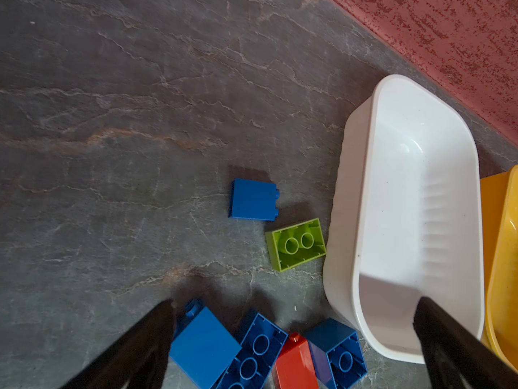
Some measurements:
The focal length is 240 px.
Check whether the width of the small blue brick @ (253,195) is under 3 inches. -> yes
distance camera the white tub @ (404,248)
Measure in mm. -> about 294 millimeters
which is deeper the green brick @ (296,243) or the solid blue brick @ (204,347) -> the green brick
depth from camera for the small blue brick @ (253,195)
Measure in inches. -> about 8.4 inches
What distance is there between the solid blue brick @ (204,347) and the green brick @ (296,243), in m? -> about 0.096 meters
